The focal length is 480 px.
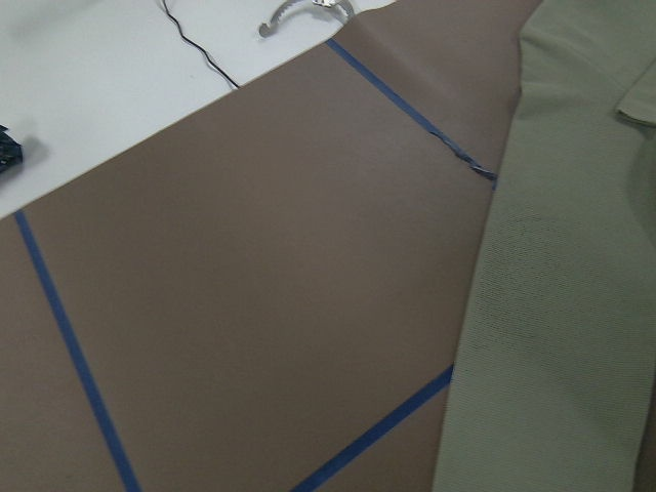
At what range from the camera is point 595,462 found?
34.2cm

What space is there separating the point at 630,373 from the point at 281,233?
314 mm

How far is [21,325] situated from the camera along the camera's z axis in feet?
1.405

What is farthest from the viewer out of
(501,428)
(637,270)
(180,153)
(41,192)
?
(41,192)

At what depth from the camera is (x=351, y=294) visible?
1.379ft

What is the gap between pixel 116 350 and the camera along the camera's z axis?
41.1cm

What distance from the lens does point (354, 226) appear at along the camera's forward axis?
454mm

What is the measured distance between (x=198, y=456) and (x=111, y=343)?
0.127m

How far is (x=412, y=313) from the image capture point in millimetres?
408

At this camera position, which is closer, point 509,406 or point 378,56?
point 509,406

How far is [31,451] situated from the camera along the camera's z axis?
375 mm

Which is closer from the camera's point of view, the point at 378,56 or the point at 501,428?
the point at 501,428

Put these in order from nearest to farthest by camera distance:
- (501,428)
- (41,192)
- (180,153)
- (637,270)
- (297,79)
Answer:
(501,428) < (637,270) < (180,153) < (297,79) < (41,192)

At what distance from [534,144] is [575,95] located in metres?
0.082

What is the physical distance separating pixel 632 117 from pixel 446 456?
384mm

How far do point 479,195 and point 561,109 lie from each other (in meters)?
0.144

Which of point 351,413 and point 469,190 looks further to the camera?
point 469,190

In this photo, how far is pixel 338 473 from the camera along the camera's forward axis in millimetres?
353

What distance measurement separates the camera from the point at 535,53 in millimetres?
543

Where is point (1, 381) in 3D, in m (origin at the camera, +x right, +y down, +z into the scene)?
(-0.279, 0.114, 0.404)

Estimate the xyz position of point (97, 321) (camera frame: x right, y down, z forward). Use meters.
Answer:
(-0.206, 0.065, 0.425)

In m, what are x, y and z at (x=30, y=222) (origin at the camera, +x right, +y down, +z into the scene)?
(-0.303, -0.026, 0.483)

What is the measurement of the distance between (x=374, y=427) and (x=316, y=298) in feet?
0.386
